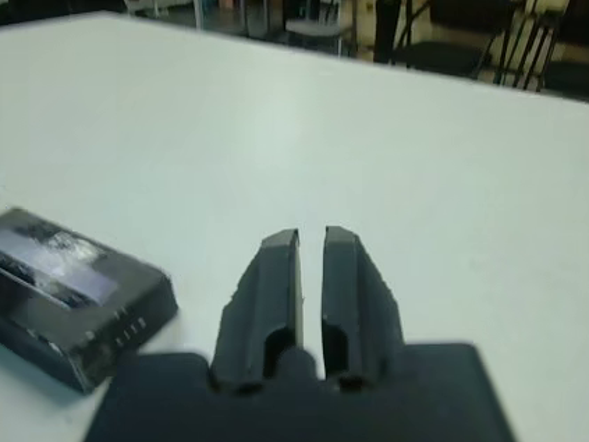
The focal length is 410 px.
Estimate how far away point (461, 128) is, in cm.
42.2
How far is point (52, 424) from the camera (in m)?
0.16
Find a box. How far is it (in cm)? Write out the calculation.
Position in the image: (67, 301)
Edge pixels: (7, 346), (77, 234)
Size in the image = √((77 - 7)² + (346 - 234)²) = 132 px
Actual size ≈ 6.0 cm
Depth = focal length · actual size / size in the image = 410 · 6.0 / 132 = 18.6 cm
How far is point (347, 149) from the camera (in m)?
0.37
